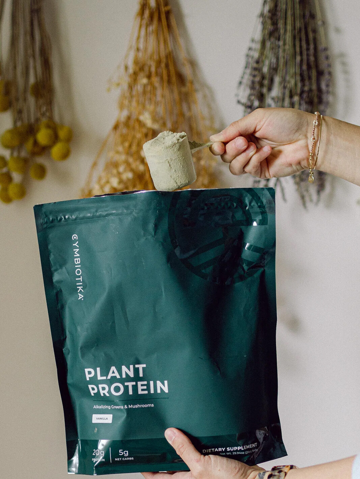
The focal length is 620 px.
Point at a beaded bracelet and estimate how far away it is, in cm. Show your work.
Position in the image: (312, 144)
Endpoints: (310, 182), (318, 111)
Span in the image = √((318 - 310)² + (182 - 111)²) = 71 px
Actual span ≈ 8.0 cm
Distance from the camera = focal length × actual span / span in the image = 620 × 8.0 / 71 = 69.9 cm
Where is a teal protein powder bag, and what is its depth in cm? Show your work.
Position in the image: (163, 324)
Endpoints: (153, 192), (174, 470)
Span in the image = √((174 - 153)² + (470 - 192)²) = 279 px
Actual span ≈ 27.2 cm
Distance from the camera = focal length × actual span / span in the image = 620 × 27.2 / 279 = 60.4 cm
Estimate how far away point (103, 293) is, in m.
0.600
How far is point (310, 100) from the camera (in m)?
0.839
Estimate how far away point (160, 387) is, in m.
0.601
